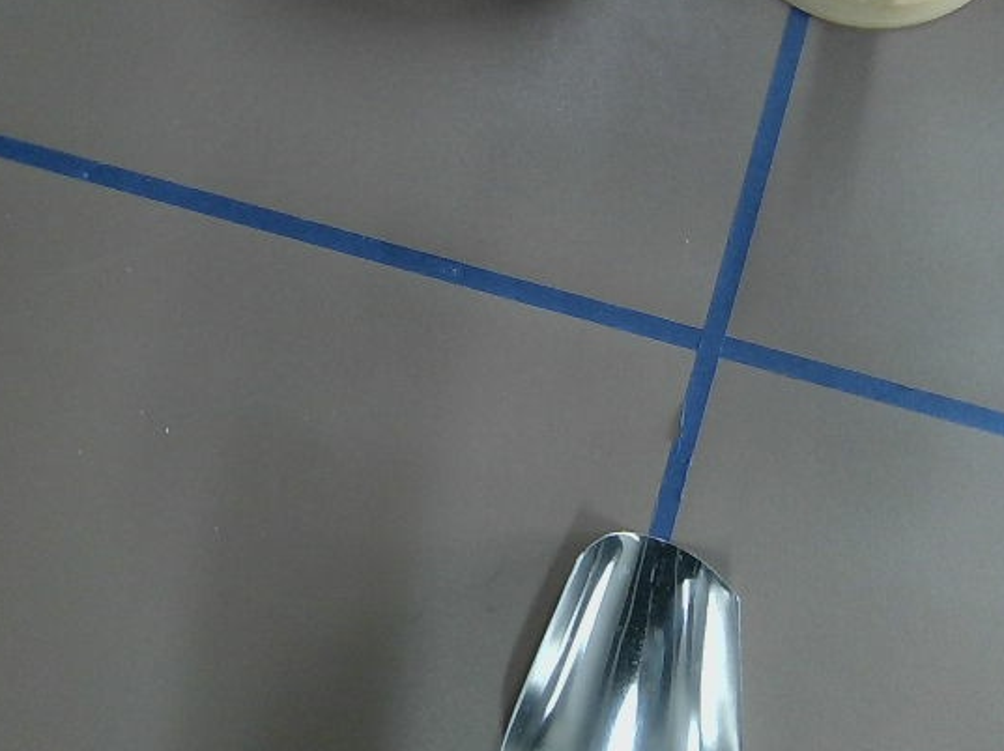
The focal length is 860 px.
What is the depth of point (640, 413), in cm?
38.2
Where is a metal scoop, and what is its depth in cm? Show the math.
Pixel: (621, 736)
Opposite edges: (528, 679), (739, 679)
Size in the image = 739 - 528 = 211 px
Physical size: about 8.9 cm
Depth = focal length * physical size / size in the image = 860 * 8.9 / 211 = 36.3 cm
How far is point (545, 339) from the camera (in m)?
0.383
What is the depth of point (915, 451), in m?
0.384
